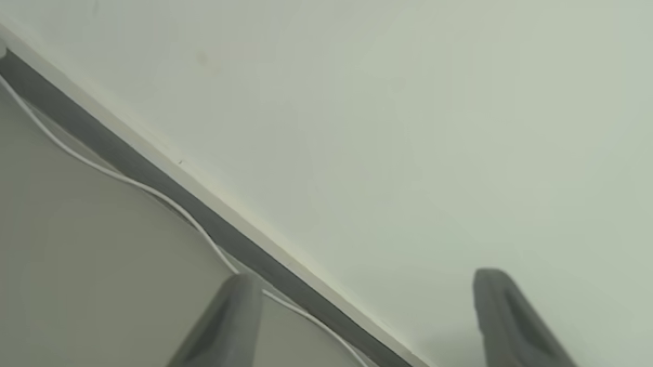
Which is closest to the camera between the point at (558, 51) and the point at (68, 30)? -> The point at (558, 51)
Which is closest to the camera between the point at (138, 355) and the point at (618, 329)? -> The point at (138, 355)
What's the distance from my viewpoint to the point at (523, 177) in cm? -> Roughly 65.7cm
Depth of the point at (74, 160) from the viewer in cm? -> Roughly 71.7cm
how far away is the point at (26, 14) from the camera in this shot
In cm, please. -> Roughly 67.8cm
